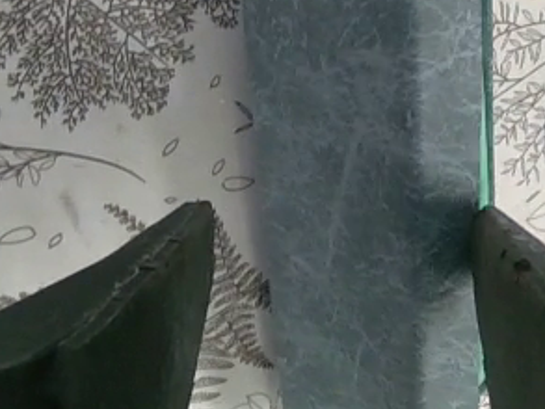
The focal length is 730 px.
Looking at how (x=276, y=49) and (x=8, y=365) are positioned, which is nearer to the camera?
(x=8, y=365)

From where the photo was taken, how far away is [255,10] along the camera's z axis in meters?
0.179

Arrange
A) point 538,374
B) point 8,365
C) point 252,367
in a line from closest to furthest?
point 8,365
point 538,374
point 252,367

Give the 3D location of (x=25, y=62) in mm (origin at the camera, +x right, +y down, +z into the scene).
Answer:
(-58, -34, 175)

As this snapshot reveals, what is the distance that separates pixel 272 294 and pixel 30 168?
0.247 feet

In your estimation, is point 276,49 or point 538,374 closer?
point 538,374

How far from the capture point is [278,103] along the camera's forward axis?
0.179 metres

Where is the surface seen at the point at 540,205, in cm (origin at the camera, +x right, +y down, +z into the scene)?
(10.5, 0.1, 27.7)

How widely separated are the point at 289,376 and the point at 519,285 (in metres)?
0.124

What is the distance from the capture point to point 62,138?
185mm

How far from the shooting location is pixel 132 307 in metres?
0.100

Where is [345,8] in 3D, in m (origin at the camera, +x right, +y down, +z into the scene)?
(0.015, -0.039, 0.142)

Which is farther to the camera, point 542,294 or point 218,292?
point 218,292

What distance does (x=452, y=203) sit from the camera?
0.142m

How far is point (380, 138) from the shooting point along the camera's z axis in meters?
0.143

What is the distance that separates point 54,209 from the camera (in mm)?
189

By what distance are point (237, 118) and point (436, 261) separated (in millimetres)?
83

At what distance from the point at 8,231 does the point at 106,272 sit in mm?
88

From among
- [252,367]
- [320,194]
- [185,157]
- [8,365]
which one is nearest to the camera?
[8,365]

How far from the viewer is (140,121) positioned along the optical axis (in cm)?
19.3

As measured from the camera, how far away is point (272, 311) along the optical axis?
21.7cm

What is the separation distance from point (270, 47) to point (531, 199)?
14.5 centimetres

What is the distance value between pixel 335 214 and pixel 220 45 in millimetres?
60
